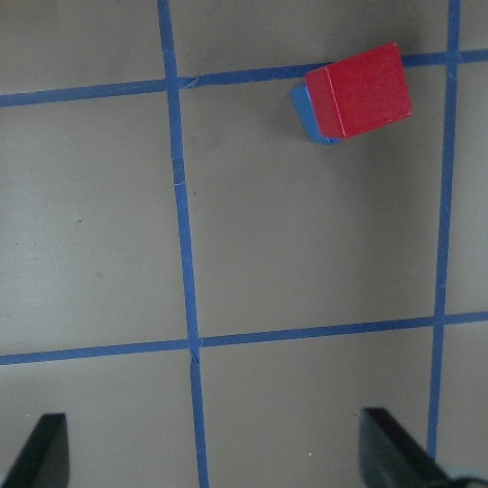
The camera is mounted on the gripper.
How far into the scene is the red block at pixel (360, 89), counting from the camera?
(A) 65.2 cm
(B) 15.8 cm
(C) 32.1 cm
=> C
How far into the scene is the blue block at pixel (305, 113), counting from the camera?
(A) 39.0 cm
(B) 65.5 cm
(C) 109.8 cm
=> A
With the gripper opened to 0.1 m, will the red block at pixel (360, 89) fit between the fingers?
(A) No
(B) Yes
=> B
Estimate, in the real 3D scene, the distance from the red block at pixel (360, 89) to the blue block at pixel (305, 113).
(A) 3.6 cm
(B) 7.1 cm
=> B
